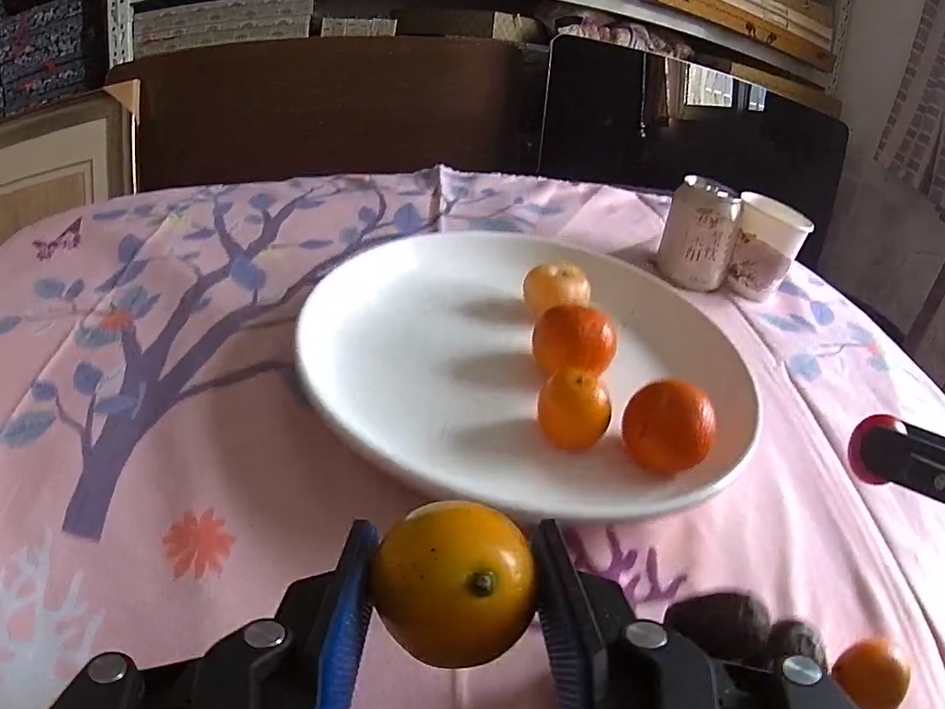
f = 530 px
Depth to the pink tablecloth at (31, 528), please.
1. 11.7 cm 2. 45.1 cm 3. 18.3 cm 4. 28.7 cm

3.

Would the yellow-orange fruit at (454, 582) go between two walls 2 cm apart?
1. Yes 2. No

2.

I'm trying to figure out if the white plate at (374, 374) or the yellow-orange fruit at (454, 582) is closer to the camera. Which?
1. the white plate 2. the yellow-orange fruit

2.

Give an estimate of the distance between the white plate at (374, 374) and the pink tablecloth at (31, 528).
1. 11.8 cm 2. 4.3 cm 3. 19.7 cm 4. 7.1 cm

3.

